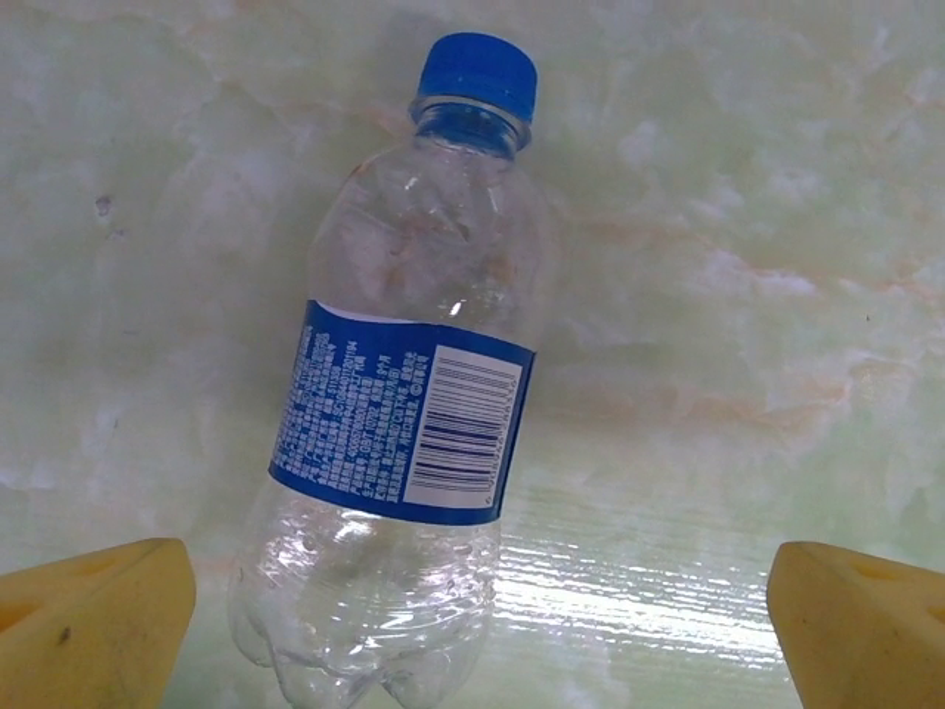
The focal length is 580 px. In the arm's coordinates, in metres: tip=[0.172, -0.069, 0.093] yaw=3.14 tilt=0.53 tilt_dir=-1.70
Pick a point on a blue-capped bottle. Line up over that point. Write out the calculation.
Blue-capped bottle: at (400, 429)
Spot straight below the gripper: (470, 495)
Error right in the image ≈ -0.014 m
Error up in the image ≈ 0.015 m
Image right, in the arm's axes = (cos(yaw), sin(yaw)) = (cos(3.14), sin(3.14)) = (-1.000, 0.002)
Image up, in the arm's axes = (-sin(yaw), cos(yaw)) = (-0.002, -1.000)
Move = error right · image right + error up · image up = -0.014 · (-1.000, 0.002) + 0.015 · (-0.002, -1.000) = (0.014, -0.015) m
Goal = tip + move = (0.172, -0.069) + (0.014, -0.015) = (0.186, -0.084) m
Distance to move = √(0.014² + (-0.015)²) = 0.021 m
Lined up before moving (within 0.02 m)? 0.021 ≥ 0.02, so no
